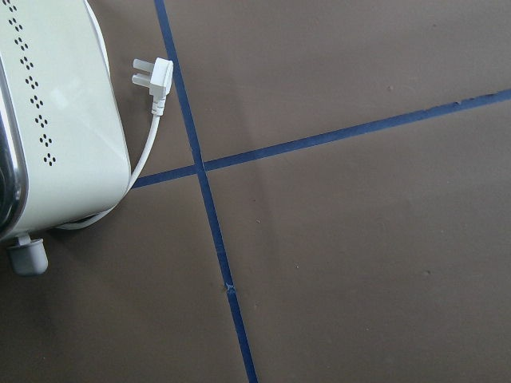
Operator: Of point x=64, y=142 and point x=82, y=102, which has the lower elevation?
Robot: Point x=82, y=102
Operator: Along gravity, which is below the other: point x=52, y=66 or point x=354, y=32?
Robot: Point x=354, y=32
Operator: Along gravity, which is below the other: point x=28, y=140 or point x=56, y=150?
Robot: Point x=56, y=150
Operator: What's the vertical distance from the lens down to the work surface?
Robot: 39.0 centimeters
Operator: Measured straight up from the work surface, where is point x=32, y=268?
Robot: 13.5 centimeters
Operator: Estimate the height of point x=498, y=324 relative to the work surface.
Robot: 0.0 centimeters
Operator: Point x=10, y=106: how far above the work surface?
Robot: 17.4 centimeters
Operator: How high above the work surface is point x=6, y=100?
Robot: 17.5 centimeters
